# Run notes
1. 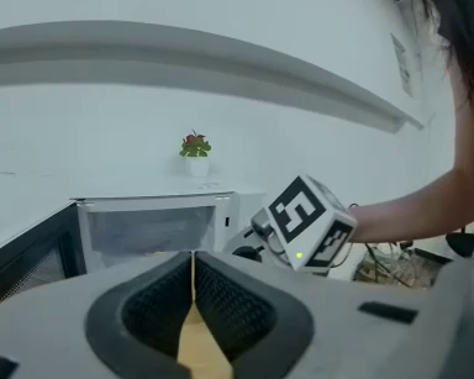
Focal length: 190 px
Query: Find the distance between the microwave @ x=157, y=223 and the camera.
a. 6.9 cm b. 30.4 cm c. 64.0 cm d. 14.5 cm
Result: c
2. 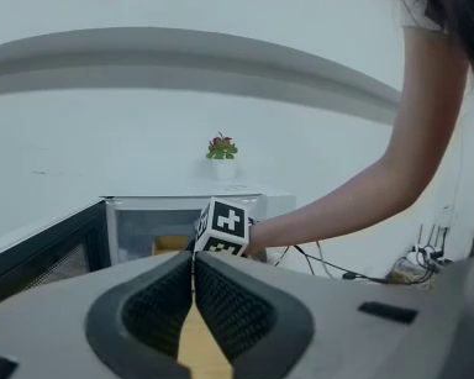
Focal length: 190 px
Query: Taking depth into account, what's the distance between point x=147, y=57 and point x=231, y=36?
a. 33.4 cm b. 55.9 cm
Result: a
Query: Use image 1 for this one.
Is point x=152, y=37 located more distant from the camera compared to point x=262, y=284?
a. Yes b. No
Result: a
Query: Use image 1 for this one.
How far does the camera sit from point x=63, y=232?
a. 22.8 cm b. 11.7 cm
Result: a
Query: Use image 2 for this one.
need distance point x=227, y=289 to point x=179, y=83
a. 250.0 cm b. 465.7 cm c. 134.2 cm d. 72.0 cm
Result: d
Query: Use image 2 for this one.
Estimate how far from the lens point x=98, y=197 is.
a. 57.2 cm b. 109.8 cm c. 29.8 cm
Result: c
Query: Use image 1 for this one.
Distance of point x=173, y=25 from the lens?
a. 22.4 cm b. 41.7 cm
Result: b
